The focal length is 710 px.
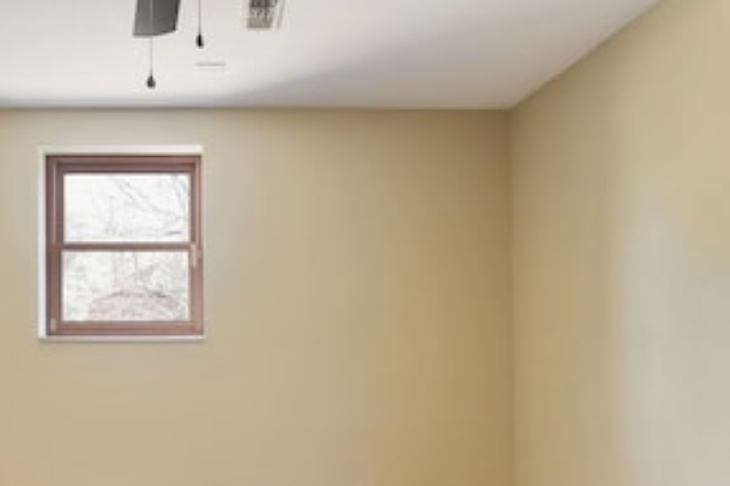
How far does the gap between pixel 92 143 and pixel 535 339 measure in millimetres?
2278

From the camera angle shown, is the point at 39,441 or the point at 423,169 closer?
the point at 39,441

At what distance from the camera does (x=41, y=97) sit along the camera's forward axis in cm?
316

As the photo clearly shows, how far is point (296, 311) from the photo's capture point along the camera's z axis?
3.47 meters

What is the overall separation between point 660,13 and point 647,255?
0.80 metres

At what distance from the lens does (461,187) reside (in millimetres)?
3760

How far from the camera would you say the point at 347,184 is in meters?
3.63

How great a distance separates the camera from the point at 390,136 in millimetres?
3712

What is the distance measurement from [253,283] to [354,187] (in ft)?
2.25

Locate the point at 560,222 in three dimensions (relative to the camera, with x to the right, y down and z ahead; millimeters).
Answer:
(798, -59, 3353)

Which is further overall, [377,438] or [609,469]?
[377,438]

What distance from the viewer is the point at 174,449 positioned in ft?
10.6

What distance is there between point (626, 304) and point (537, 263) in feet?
2.26

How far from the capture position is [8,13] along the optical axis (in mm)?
2368

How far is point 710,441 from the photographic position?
7.82 feet

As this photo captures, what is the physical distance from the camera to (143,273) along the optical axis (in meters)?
3.43

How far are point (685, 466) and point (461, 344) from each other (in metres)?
1.31

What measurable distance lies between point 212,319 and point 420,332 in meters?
1.02

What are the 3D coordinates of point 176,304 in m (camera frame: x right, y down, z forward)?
(-0.94, 0.30, 3.44)

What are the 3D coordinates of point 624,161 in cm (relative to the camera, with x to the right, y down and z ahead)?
(91, -27, 295)

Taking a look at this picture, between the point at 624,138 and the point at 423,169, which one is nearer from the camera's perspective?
the point at 624,138
